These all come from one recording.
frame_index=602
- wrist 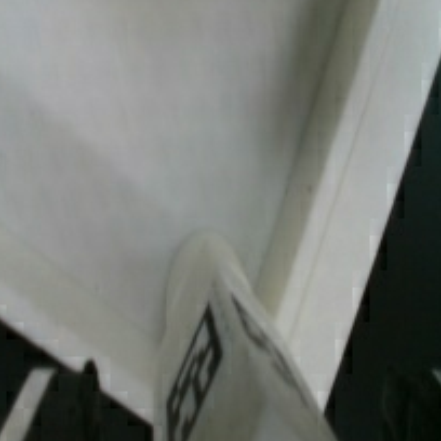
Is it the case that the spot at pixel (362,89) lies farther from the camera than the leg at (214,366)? yes
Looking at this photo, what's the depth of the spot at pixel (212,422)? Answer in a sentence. It's about 6.9 cm away.
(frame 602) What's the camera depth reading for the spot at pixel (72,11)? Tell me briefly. Depth: 12.6 cm.
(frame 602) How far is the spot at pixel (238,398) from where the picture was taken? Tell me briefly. 6.4 cm from the camera.
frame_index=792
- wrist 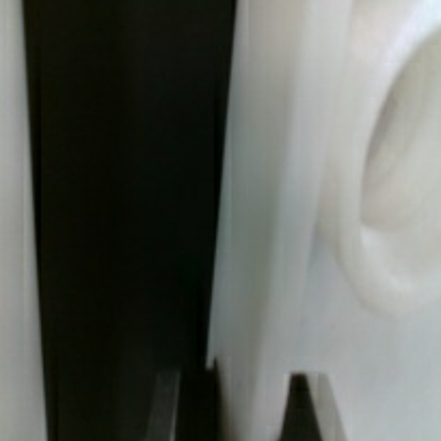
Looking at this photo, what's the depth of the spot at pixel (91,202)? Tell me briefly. Roughly 10.4 cm.
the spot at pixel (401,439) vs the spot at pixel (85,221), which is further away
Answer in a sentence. It's the spot at pixel (401,439).
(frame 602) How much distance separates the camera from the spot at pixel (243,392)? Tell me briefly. About 6.4 cm from the camera.
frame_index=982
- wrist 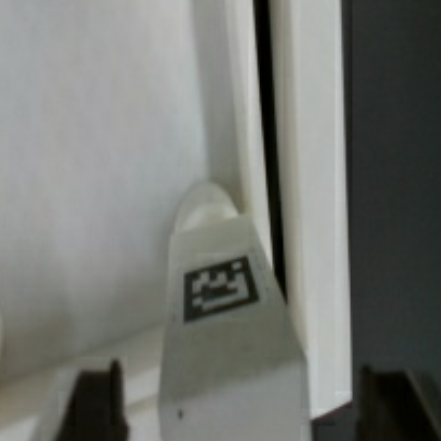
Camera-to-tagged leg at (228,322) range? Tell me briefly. Looks like 9.0 cm.
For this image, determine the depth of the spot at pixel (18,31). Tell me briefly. Around 14.6 cm.
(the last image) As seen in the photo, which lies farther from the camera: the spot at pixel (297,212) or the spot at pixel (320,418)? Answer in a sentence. The spot at pixel (320,418) is more distant.
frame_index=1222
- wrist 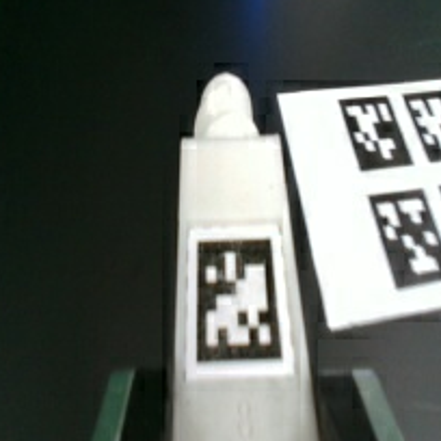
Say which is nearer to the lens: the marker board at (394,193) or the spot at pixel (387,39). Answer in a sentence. I'd say the marker board at (394,193).
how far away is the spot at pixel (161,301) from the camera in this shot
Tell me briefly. Roughly 21.4 cm.
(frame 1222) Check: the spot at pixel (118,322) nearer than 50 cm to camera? yes
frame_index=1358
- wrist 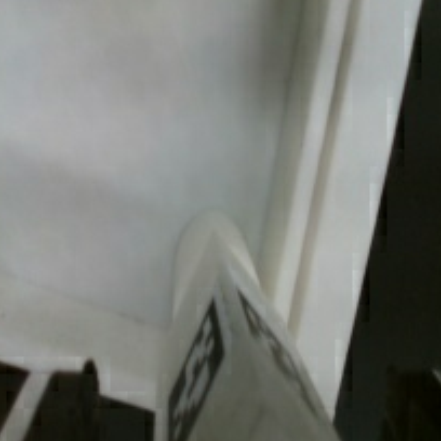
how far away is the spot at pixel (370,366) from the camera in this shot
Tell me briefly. About 16.8 cm.
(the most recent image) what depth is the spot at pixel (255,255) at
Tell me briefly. Depth: 15.2 cm.
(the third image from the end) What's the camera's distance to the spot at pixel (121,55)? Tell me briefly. Roughly 15.4 cm from the viewpoint.
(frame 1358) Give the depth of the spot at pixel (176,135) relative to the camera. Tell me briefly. Around 14.0 cm.
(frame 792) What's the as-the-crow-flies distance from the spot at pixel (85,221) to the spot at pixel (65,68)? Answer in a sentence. My estimate is 2.6 cm.
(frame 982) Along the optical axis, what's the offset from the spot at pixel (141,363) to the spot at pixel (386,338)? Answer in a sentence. That's about 4.1 cm.
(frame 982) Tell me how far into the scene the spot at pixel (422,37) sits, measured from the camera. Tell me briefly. 17.4 cm, roughly.
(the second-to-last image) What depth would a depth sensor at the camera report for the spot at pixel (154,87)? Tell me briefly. Somewhere near 28.2 cm.
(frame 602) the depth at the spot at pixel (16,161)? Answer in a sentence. The camera is 12.9 cm from the spot at pixel (16,161).
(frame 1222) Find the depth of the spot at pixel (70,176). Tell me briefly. Roughly 24.2 cm.
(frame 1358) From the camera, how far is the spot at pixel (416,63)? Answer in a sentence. The camera is 14.6 cm from the spot at pixel (416,63).
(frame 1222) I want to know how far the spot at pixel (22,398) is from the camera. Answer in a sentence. I'd say 18.6 cm.
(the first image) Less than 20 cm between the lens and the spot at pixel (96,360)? yes
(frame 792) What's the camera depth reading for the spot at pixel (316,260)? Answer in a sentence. It's 10.3 cm away.
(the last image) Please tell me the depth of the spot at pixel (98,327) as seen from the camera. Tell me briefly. Depth: 14.1 cm.
